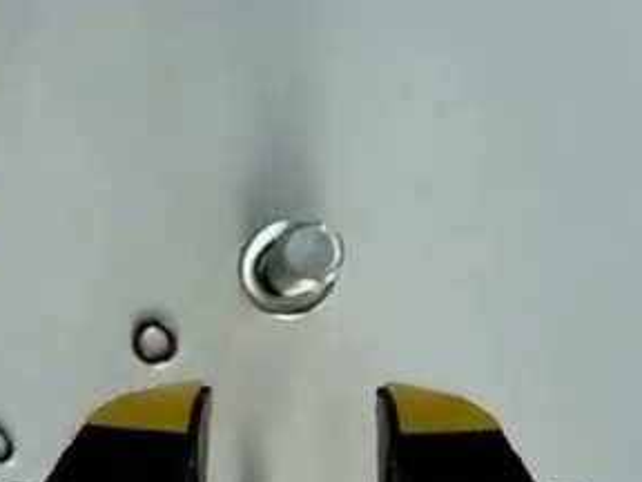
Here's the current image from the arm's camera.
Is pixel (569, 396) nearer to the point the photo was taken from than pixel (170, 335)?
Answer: No.
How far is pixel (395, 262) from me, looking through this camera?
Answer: 0.200 metres.
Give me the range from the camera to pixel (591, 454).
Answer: 0.204 metres.
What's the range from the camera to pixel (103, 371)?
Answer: 0.171 metres.
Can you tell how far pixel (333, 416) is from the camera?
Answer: 0.185 metres.
